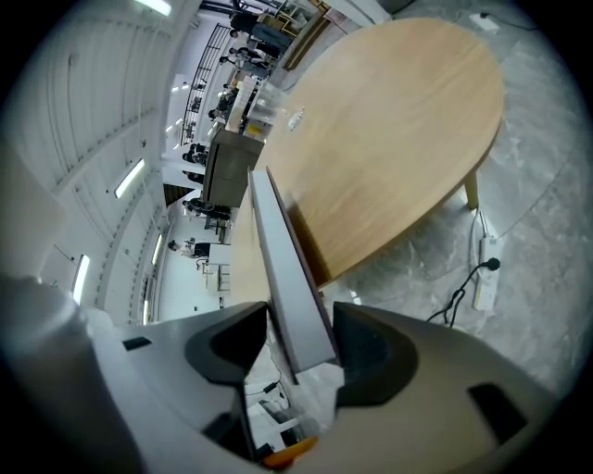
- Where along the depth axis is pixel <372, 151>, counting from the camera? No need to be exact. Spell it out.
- One hundred ten millimetres.
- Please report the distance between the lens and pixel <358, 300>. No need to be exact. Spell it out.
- Five hundred fifty-seven millimetres.
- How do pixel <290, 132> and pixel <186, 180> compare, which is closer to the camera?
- Pixel <290, 132>.
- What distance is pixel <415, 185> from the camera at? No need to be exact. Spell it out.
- Seventy-eight millimetres.
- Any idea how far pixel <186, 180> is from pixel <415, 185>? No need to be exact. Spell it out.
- Five thousand four hundred twenty-seven millimetres.
